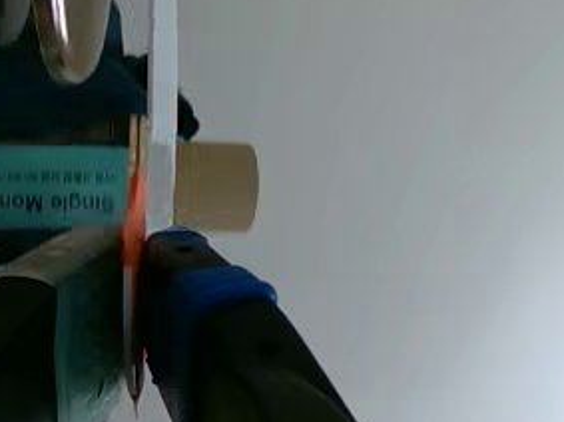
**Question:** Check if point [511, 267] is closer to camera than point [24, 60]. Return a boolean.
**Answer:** False

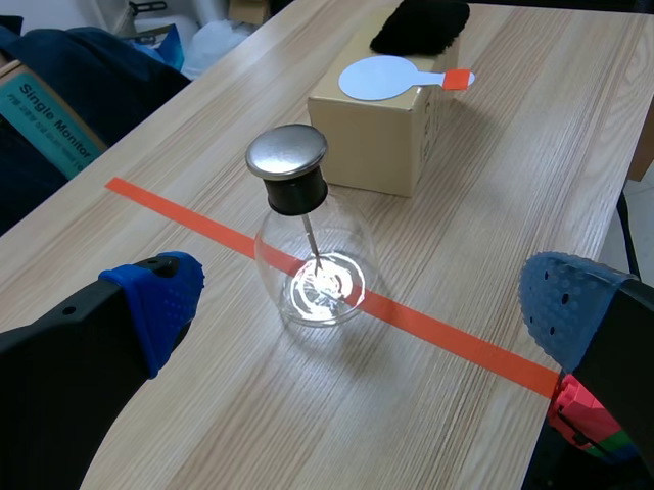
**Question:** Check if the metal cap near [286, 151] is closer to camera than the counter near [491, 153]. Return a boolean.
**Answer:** True

